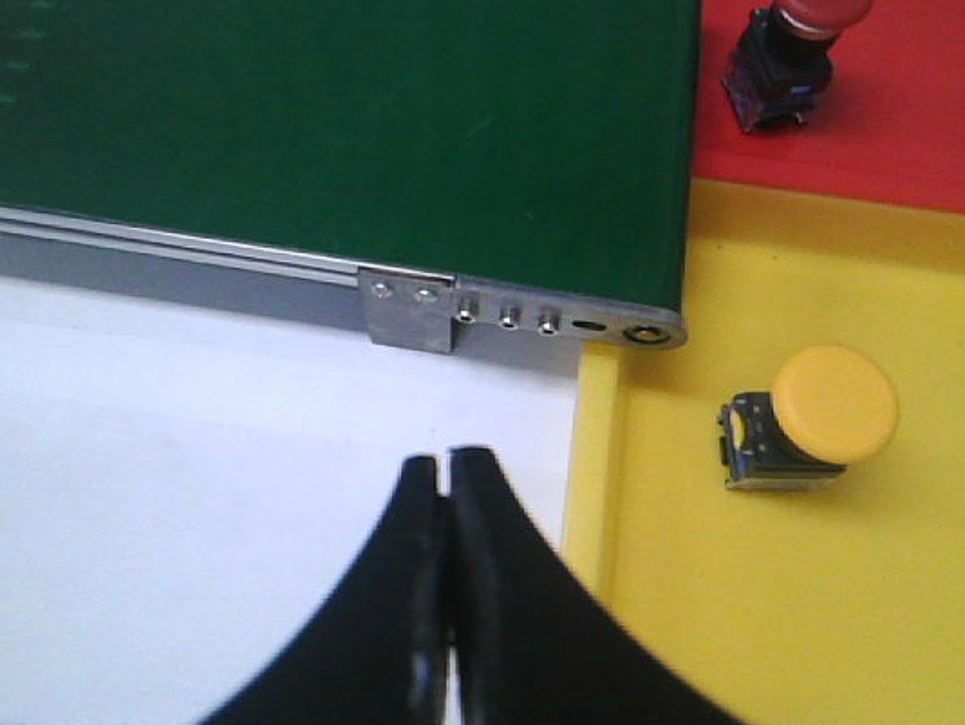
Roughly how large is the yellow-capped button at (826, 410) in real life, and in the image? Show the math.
Real span ≈ 3.7 cm
Opposite edges: (795, 442), (874, 363)
Span in the image = √((874 - 795)² + (442 - 363)²) = 112 px
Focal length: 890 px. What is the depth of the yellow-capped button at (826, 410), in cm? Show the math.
Distance = focal length · real span / span in the image = 890 · 3.7 / 112 = 29.4 cm
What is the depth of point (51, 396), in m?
0.357
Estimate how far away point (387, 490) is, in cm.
34.2
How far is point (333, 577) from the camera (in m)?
0.329
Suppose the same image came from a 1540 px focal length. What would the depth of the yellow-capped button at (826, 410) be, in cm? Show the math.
Distance = focal length · real span / span in the image = 1540 · 3.7 / 112 = 50.9 cm
